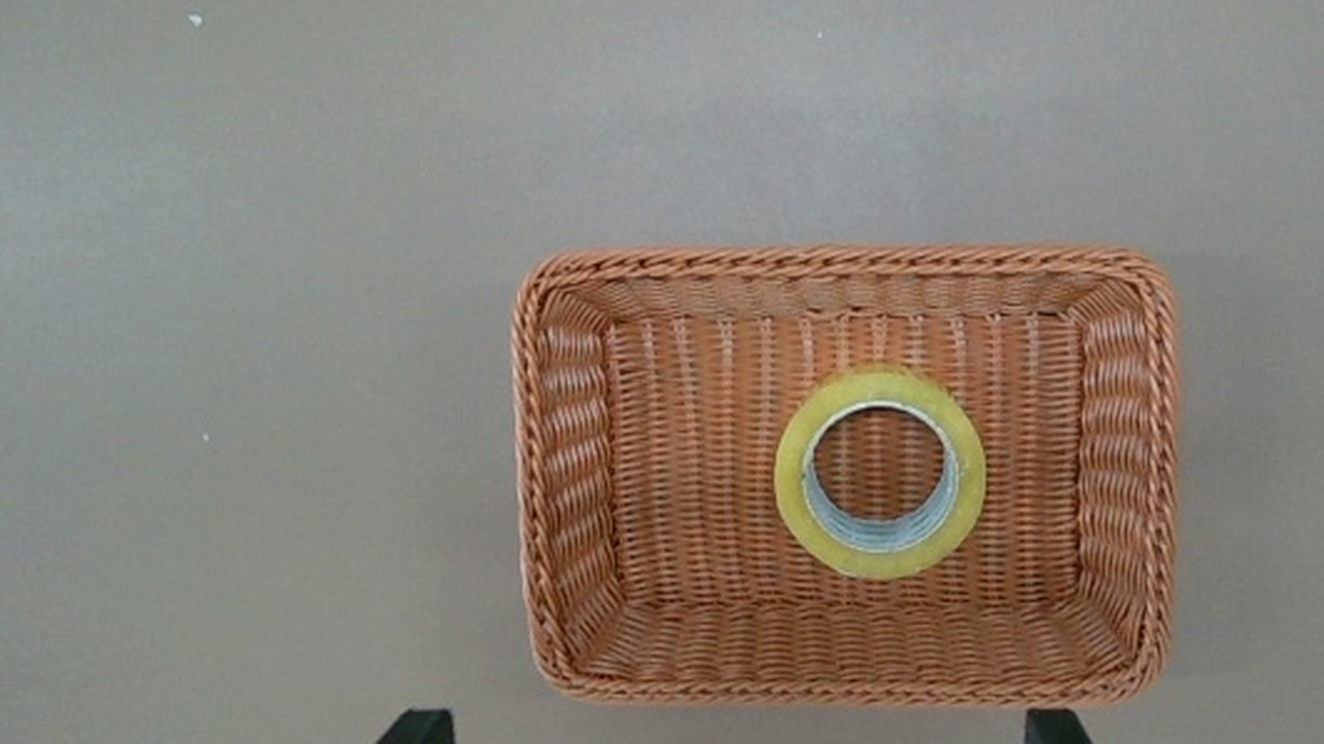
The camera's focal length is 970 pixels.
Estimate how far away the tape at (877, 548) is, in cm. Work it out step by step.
Actual span ≈ 11.3 cm
Edges: (879, 367), (879, 578)
Span in pixels = 578 - 367 = 211 px
Depth = focal length × actual span / span in pixels = 970 × 11.3 / 211 = 51.9 cm
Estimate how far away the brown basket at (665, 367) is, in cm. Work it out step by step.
Actual span ≈ 33.8 cm
Edges: (521, 476), (1173, 476)
Span in pixels = 1173 - 521 = 652 px
Depth = focal length × actual span / span in pixels = 970 × 33.8 / 652 = 50.3 cm
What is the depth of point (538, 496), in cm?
50.7
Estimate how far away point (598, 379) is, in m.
0.550
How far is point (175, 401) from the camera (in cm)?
57.6
